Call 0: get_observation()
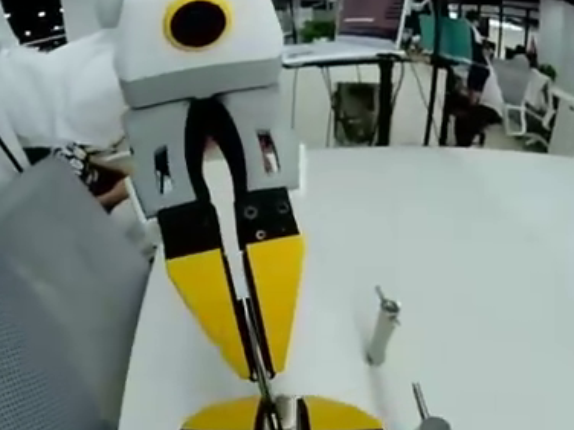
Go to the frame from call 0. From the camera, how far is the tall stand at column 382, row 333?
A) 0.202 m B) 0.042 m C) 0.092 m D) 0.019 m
A
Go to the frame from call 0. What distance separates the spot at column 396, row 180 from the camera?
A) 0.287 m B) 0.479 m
B
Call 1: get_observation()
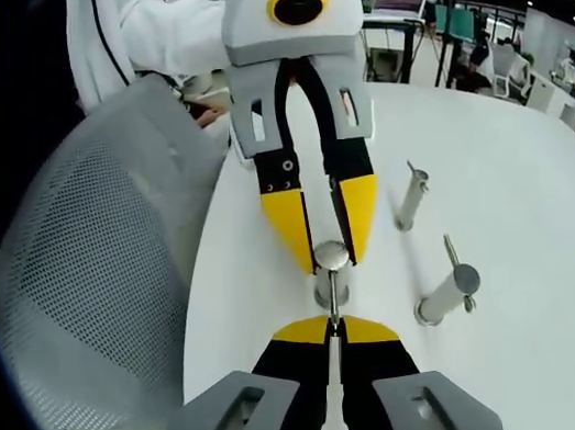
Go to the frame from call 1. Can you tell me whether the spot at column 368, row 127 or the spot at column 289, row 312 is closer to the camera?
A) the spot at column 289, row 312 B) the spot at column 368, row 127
B
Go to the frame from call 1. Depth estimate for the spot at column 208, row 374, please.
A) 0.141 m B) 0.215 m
A
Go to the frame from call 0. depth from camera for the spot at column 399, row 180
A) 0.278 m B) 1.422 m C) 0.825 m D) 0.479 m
D
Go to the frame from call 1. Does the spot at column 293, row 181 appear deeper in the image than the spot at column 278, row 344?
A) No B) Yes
B
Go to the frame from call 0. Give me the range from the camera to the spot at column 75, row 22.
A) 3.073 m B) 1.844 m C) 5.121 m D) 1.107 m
A
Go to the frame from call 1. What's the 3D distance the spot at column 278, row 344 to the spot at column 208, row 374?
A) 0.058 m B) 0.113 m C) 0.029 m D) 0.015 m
B
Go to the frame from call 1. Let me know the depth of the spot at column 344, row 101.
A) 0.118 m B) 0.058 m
A
